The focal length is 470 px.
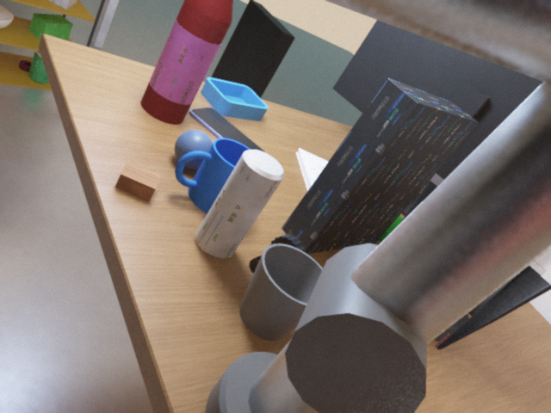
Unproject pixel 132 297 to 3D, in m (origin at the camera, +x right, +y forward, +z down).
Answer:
(-0.141, 0.457, 0.089)

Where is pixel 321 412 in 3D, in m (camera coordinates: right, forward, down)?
(0.032, 0.323, 0.143)

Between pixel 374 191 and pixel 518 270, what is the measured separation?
38.8 centimetres

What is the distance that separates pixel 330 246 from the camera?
0.709 metres

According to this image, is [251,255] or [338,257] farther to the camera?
[251,255]

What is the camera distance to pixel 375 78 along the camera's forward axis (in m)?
1.068

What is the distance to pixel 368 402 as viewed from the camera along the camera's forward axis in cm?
30.8

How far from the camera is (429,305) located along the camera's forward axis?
0.936 feet

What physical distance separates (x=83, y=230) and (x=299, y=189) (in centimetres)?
84.1

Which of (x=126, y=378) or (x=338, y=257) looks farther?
(x=126, y=378)

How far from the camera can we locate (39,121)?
5.532 ft

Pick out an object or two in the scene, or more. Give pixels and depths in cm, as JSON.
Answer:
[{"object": "tray", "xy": [233, 95], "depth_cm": 100.3}, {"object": "can", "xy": [239, 203], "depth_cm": 52.0}, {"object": "phone", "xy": [221, 126], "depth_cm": 84.4}, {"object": "box", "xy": [379, 168], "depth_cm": 61.3}]

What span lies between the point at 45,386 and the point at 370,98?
0.959 metres

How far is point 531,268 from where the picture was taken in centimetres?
38.0

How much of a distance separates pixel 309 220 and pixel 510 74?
562 mm

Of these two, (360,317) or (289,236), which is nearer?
(360,317)

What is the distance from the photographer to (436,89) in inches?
39.30

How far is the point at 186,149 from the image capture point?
25.86 inches
